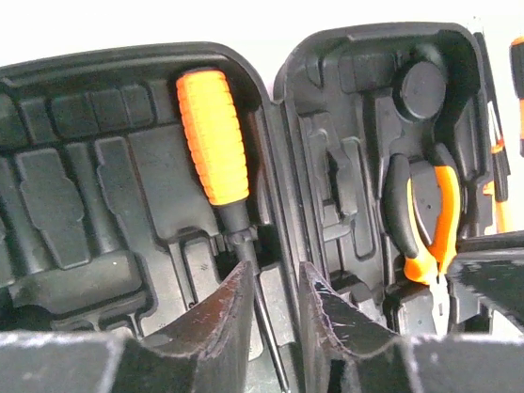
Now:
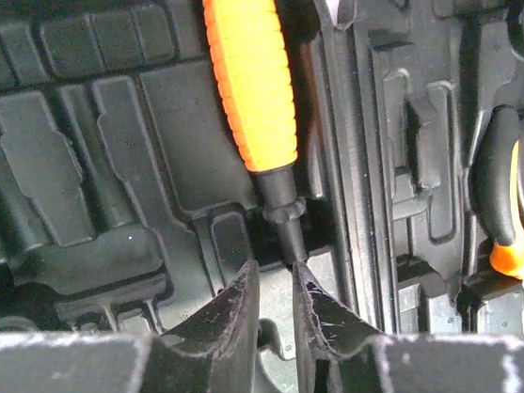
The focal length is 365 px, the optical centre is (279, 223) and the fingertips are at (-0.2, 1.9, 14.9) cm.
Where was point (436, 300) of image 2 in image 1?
[363, 304]
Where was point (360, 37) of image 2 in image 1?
[290, 108]
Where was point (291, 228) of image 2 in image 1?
[246, 248]
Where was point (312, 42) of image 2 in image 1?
[256, 112]
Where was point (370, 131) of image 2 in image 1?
[301, 173]
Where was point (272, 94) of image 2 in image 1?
[228, 148]
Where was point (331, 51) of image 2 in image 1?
[270, 118]
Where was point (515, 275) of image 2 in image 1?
[422, 281]
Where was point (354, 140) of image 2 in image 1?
[290, 180]
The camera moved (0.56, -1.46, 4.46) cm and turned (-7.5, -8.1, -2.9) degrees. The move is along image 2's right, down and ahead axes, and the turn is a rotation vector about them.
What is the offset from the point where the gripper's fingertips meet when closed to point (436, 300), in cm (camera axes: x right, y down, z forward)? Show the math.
In image 1: (363, 304)
Lens distortion: small
Without the rotation = (363, 304) rotated by (7.5, 8.1, 2.9) degrees = (414, 263)
Parallax in y = 263 - 300 = -37 px
Pixels from centre = 263 - 223 = 40 px
Depth = (focal length * move down - pixels from centre * move ahead) / parallax = (365 * (-1.46) - 40 * 4.46) / (-37) = (-532.9 - 178.4) / (-37) = -711.3 / (-37) = 19.2 cm
Right of the camera = (x - centre x) * depth / focal length = (436 - 279) * 19.2 / 365 = 8.3 cm
Down from the camera = (y - centre y) * depth / focal length = (300 - 223) * 19.2 / 365 = 4.1 cm
Offset = (right, down, depth) - fingertips = (8.3, 4.1, 19.2) - (-0.2, 1.9, 14.9) = (8.5, 2.2, 4.3) cm
Between the fingers? no
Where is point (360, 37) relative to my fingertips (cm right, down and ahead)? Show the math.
In image 1: (290, 108)
Lens distortion: small
Without the rotation = (290, 108) rotated by (7.5, 8.1, 2.9) degrees = (352, 53)
Parallax in y = 53 - 37 = 16 px
Pixels from centre = 53 - 223 = -170 px
Depth = (focal length * move down - pixels from centre * move ahead) / parallax = (365 * (-1.46) - (-170) * 4.46) / 16 = (-532.9 - (-758.2)) / 16 = 225.3 / 16 = 14.1 cm
Right of the camera = (x - centre x) * depth / focal length = (360 - 279) * 14.1 / 365 = 3.1 cm
Down from the camera = (y - centre y) * depth / focal length = (37 - 223) * 14.1 / 365 = -7.2 cm
Offset = (right, down, depth) - fingertips = (3.1, -7.2, 14.1) - (-0.2, 1.9, 14.9) = (3.3, -9.1, -0.8) cm
Between the fingers? no
